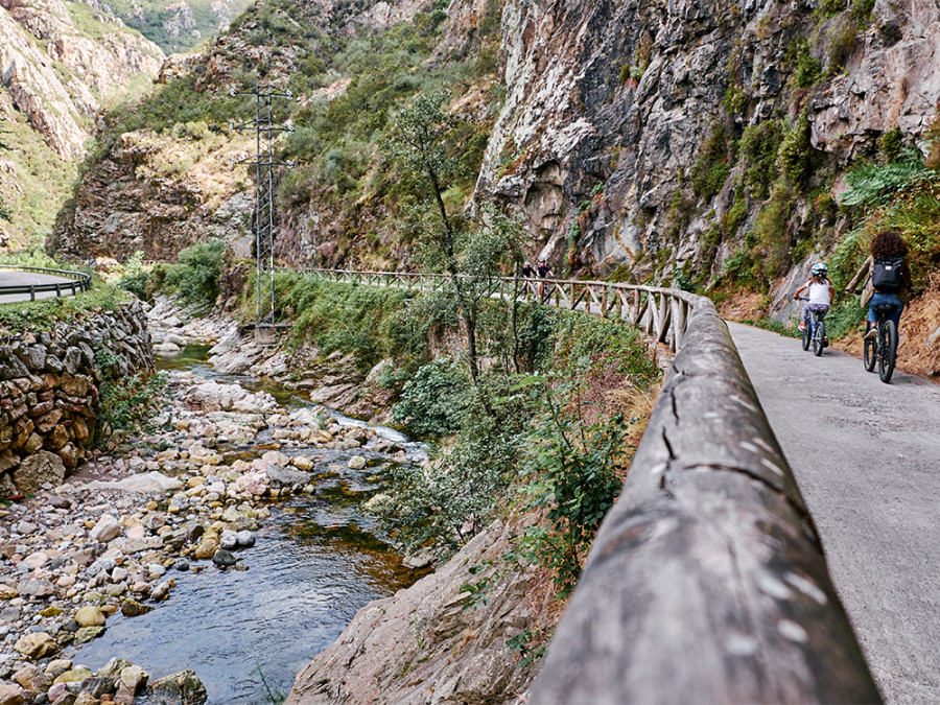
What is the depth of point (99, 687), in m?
5.777
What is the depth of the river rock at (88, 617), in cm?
691.4
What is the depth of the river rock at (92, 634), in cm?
666.8
